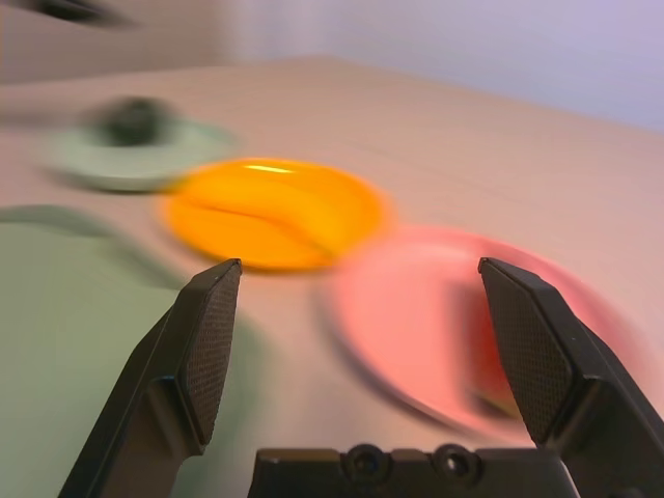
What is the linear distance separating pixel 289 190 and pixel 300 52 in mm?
828

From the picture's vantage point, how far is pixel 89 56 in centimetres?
88.3

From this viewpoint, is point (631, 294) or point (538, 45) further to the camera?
point (538, 45)

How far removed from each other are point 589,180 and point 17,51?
1020 millimetres

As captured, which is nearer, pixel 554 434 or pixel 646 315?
pixel 554 434

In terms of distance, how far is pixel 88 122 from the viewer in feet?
1.798

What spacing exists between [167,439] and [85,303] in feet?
0.755

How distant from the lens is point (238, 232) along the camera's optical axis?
14.04 inches

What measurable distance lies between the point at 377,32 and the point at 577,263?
32.15 inches

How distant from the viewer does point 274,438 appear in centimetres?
20.9

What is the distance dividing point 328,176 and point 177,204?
0.529 ft

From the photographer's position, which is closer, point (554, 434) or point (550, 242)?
point (554, 434)

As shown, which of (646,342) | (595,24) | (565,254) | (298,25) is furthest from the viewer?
(298,25)

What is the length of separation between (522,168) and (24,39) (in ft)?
3.050

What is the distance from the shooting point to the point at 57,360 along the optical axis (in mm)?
231

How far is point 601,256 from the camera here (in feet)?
1.243

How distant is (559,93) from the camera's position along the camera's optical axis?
2.675 feet

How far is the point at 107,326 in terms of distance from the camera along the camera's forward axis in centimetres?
25.7

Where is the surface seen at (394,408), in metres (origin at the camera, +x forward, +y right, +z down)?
(0.232, 0.039, 0.091)

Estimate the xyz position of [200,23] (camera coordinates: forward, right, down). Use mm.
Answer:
(1044, -324, -581)

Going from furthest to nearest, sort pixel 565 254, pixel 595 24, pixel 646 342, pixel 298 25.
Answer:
1. pixel 298 25
2. pixel 595 24
3. pixel 565 254
4. pixel 646 342

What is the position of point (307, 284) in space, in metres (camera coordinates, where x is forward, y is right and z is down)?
(0.316, -0.015, 0.028)

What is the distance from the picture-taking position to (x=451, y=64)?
912mm
